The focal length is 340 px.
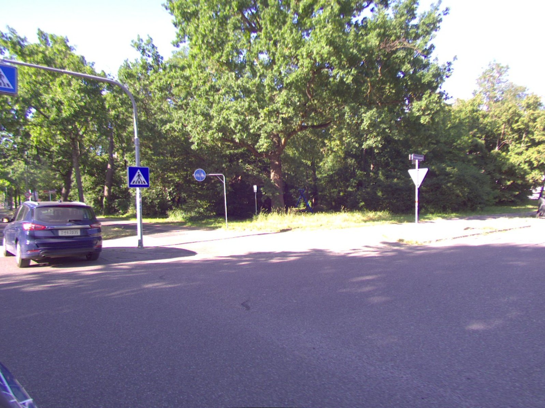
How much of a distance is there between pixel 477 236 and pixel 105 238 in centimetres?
1427

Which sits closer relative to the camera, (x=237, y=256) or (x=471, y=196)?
(x=237, y=256)

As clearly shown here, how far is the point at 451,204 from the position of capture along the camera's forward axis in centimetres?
2774

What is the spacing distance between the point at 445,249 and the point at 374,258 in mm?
3209

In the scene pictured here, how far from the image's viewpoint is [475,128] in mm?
37992

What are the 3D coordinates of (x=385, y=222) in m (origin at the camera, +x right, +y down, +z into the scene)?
(6.75, 1.08, 20.44)

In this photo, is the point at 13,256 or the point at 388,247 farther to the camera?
the point at 388,247

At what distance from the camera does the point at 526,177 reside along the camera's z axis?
1528 inches

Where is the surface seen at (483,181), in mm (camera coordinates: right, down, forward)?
(17670, -1857, 28711)

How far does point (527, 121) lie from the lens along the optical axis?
3527 cm

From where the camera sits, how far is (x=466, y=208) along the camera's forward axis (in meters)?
28.1

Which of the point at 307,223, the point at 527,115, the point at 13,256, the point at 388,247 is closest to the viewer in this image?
the point at 13,256

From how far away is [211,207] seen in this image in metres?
26.5

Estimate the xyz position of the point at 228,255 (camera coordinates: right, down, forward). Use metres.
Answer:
(-1.39, 1.59, 10.73)

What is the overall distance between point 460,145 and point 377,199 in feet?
38.1

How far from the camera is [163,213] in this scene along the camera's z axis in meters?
37.0

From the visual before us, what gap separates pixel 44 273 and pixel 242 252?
17.9 feet

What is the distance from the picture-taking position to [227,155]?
992 inches

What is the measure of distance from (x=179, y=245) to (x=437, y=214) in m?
22.2

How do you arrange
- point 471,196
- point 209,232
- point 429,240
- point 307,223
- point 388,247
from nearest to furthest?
point 388,247
point 429,240
point 209,232
point 307,223
point 471,196

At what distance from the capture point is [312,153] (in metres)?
24.2

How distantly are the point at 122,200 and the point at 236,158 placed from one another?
2129 cm

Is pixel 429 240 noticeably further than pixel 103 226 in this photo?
Yes
